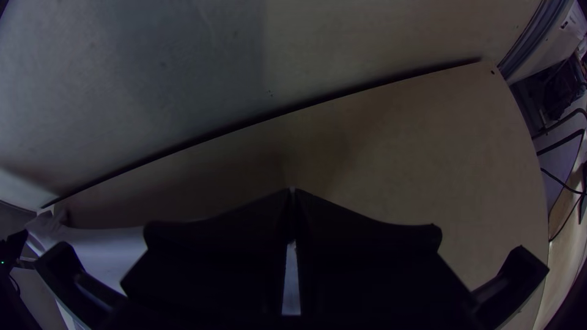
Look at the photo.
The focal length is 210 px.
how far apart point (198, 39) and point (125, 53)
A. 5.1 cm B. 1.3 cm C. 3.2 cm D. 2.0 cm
A
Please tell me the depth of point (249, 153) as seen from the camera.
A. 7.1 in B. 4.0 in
A
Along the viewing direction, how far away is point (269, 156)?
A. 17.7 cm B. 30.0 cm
A
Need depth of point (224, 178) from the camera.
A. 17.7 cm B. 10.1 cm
A
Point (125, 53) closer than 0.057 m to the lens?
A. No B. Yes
A
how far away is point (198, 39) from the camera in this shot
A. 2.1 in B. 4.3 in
B
